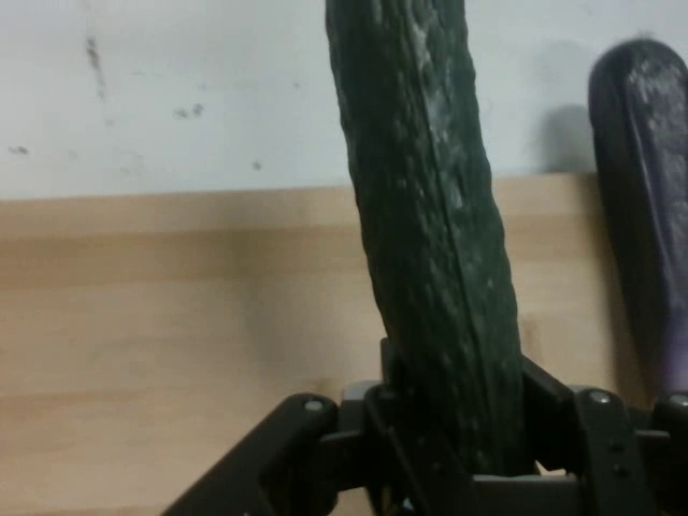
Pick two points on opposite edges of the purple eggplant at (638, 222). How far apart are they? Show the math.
Physical span ~ 13.2 cm
Opposite edges: (638, 40), (638, 355)
Span in the image = 355 - 40 = 315 px
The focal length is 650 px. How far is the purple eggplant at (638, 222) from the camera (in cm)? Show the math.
Distance = focal length * physical span / span in the image = 650 * 13.2 / 315 = 27.2 cm
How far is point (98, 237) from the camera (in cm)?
28.7
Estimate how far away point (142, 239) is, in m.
0.29
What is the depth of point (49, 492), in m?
0.26
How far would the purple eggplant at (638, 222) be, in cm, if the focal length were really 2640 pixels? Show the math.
Distance = focal length * physical span / span in the image = 2640 * 13.2 / 315 = 110.6 cm
